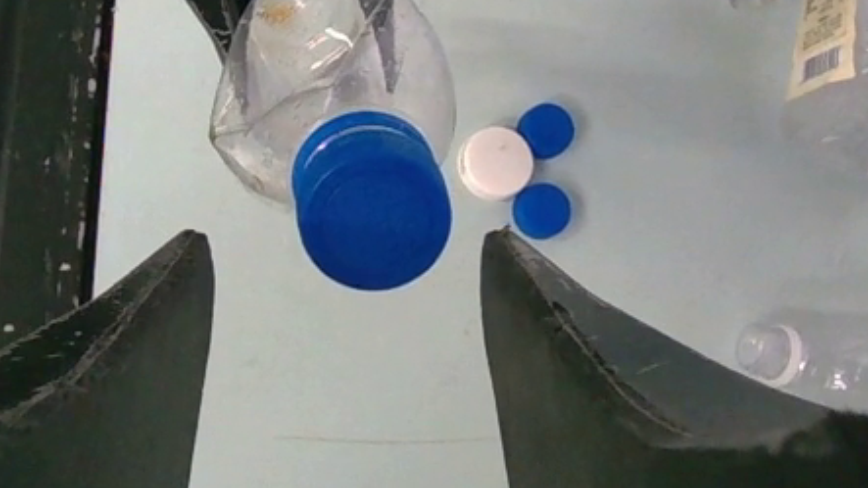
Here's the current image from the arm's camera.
I'm wondering whether the white cap seen at (494, 159) is less wide than 2 centimetres. (Y/N) N
From this vantage point, how far off is the blue cap seen at (371, 198), in centimetres? Digits only. 15.6
how far is the white cap seen at (494, 159) from the blue cap seen at (371, 198) in real life
I need it in centimetres. Digits only. 31.4
